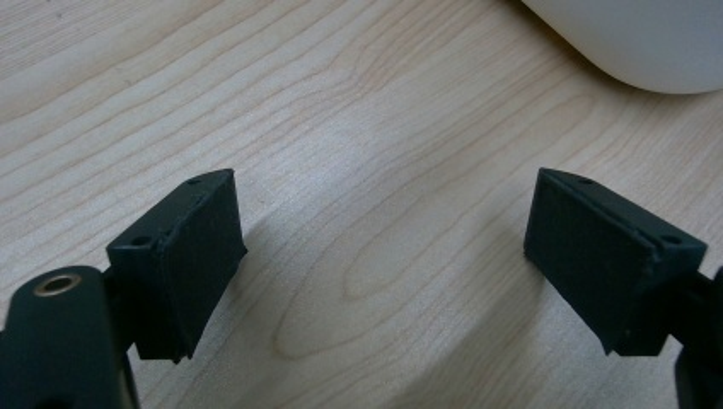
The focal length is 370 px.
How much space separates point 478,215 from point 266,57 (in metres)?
0.091

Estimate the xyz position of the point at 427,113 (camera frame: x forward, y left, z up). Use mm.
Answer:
(124, -22, 31)

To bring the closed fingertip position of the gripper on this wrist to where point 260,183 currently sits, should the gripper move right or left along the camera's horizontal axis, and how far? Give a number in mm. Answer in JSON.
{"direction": "left", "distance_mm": 36}

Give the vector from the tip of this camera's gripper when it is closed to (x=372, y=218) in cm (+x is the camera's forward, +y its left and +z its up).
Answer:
(0.1, 0.2, -0.9)

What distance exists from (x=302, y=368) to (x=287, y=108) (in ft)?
0.264

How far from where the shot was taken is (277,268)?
0.103 m

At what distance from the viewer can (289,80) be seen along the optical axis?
12.8cm

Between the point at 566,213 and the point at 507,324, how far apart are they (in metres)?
0.034

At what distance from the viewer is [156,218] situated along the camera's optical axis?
0.231 ft

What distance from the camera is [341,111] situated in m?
0.123

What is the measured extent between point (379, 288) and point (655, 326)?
0.197ft

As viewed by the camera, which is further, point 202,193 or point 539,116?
point 539,116

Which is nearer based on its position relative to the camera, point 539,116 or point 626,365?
point 626,365

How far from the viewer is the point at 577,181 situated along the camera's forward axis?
0.086 meters

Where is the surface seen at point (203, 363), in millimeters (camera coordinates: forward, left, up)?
(93, 40, -40)

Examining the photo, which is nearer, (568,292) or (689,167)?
(568,292)

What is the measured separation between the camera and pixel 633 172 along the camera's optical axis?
11.7cm

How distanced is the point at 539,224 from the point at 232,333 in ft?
0.273

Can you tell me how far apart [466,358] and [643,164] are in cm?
8.6

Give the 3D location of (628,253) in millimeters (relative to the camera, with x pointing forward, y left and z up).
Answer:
(68, -49, -9)

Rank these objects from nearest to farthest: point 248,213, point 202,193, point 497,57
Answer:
point 202,193, point 248,213, point 497,57

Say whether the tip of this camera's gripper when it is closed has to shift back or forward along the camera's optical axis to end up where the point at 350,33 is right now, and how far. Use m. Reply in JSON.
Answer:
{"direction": "forward", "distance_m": 0.029}

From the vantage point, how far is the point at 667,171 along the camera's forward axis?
118 mm

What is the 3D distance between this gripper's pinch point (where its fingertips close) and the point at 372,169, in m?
0.010

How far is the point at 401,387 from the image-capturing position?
92 mm

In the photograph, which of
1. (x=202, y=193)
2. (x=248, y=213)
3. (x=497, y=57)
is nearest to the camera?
(x=202, y=193)

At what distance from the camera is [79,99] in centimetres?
12.3
